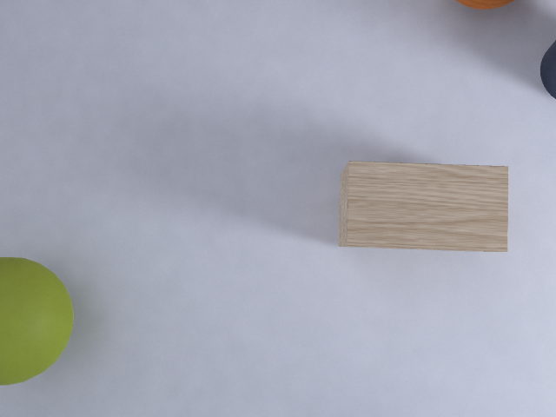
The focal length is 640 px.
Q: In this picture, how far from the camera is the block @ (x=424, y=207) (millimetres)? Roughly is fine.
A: 387 millimetres
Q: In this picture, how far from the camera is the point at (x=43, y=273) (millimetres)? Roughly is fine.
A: 411 millimetres
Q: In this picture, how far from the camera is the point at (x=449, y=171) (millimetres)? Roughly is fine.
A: 388 millimetres
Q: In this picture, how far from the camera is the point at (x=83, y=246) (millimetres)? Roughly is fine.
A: 458 millimetres
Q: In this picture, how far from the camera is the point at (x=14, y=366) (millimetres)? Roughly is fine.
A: 389 millimetres
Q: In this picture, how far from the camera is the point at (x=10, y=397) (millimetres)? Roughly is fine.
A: 452 millimetres
